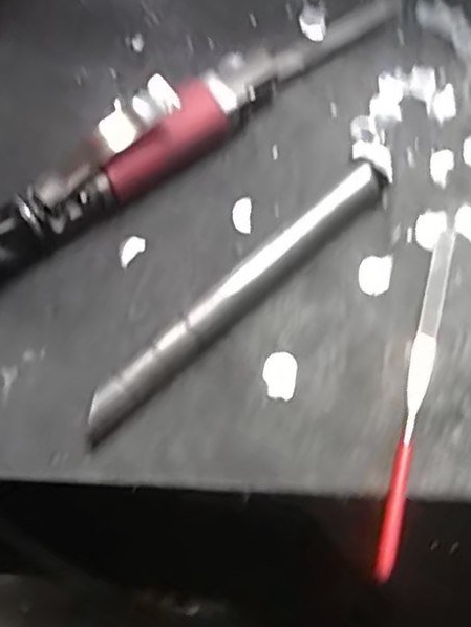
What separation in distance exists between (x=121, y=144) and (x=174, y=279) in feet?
0.237

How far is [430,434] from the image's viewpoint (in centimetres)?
32.6

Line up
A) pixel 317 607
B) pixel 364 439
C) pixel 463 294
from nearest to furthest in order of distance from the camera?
pixel 364 439 → pixel 463 294 → pixel 317 607

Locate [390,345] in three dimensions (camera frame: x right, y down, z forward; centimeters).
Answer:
(7.6, 1.6, 34.2)

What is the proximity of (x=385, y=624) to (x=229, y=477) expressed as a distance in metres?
0.846

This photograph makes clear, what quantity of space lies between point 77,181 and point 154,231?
48mm

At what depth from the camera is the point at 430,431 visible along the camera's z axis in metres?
0.327

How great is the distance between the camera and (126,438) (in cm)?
32.2

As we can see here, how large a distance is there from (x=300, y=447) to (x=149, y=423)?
71 mm

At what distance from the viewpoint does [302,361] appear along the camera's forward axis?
13.43 inches

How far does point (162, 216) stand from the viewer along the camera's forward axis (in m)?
0.371

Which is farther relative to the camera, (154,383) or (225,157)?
(225,157)

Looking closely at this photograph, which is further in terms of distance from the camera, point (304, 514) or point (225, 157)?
point (304, 514)

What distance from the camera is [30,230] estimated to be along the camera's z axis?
34.5 cm

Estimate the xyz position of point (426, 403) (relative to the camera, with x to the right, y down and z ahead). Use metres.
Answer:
(0.090, 0.043, 0.331)

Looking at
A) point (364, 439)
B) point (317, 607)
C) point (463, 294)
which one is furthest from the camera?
point (317, 607)

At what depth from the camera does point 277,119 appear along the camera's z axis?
0.393m

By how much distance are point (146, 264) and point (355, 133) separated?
14.0cm

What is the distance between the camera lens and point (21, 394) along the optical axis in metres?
0.334

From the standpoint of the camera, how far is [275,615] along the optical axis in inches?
42.11

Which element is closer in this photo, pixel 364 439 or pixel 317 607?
pixel 364 439

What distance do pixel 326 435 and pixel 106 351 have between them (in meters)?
0.115

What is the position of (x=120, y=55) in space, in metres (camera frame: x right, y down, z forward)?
(-0.069, -0.155, 0.421)
